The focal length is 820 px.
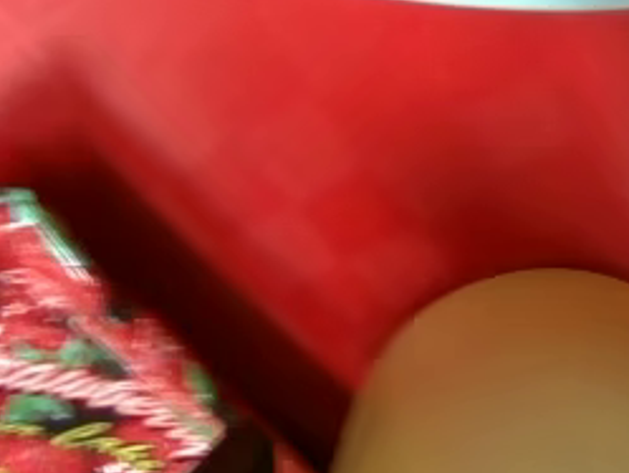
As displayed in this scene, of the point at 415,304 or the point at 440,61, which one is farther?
the point at 415,304

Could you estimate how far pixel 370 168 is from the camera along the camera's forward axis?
0.110 meters

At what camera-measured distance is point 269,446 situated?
0.297 feet

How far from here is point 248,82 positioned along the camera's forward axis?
103mm

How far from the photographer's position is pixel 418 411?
0.332 ft

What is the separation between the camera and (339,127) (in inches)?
4.18

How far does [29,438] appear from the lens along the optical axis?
0.400ft

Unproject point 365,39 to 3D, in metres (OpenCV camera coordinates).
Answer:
(0.006, -0.024, 0.098)

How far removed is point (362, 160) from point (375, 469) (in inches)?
1.53

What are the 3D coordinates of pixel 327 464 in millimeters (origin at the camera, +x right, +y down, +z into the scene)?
(3, 40, 148)

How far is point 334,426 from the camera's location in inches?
5.59

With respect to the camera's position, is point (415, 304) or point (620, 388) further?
point (415, 304)

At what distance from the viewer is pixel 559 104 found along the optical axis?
0.102m

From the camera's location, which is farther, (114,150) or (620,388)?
(114,150)

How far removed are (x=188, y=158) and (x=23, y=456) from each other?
0.049 metres

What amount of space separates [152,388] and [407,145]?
0.158 ft

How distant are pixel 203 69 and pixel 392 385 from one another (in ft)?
0.161

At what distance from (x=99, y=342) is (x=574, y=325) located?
0.063 meters

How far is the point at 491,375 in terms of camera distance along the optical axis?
98 millimetres

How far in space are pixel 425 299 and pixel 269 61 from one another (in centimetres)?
4.4

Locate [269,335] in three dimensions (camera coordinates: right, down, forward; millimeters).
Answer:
(-7, 15, 130)
